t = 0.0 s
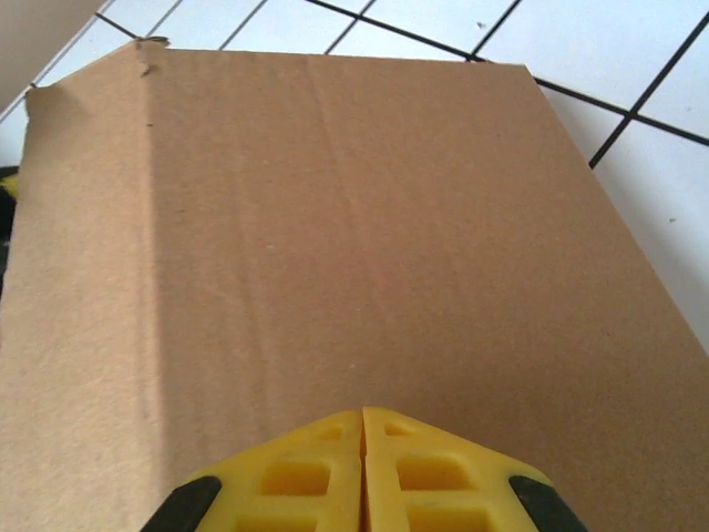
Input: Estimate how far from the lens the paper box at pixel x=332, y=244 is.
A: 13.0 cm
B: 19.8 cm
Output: A
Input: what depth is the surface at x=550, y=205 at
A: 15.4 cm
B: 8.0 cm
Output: A
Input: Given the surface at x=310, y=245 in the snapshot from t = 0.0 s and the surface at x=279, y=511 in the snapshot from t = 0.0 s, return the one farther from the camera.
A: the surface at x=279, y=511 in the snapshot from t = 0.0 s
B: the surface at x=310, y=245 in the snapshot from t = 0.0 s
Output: B
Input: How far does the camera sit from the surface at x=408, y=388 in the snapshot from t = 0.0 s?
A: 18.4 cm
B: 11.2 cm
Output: B
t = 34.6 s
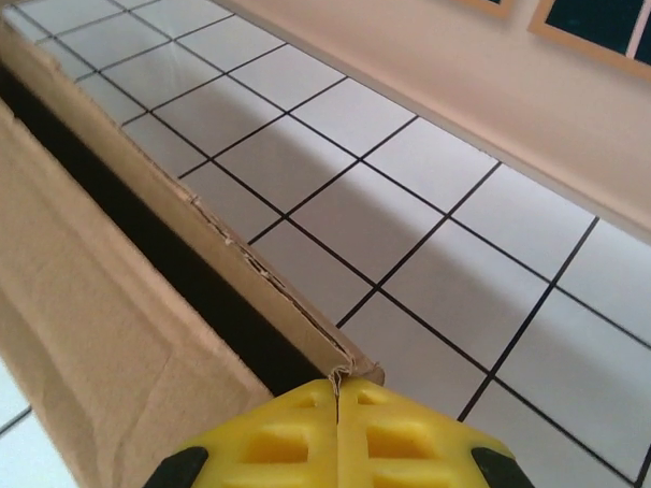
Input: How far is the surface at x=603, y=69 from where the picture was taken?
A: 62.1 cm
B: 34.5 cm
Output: B
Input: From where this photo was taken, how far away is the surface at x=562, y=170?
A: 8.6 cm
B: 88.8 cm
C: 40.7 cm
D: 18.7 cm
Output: C
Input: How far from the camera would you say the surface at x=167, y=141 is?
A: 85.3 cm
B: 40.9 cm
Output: B
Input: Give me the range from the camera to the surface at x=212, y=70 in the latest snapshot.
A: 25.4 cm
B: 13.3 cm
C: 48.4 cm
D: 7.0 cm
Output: C
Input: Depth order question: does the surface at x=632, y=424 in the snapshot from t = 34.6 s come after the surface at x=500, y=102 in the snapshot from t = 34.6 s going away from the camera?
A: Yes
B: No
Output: B
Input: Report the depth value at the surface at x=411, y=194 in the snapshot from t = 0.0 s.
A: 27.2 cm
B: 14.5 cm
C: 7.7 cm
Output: B
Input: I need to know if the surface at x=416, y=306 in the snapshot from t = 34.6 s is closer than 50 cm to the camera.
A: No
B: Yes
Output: B
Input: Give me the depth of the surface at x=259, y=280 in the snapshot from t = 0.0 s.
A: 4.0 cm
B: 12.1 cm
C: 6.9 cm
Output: B
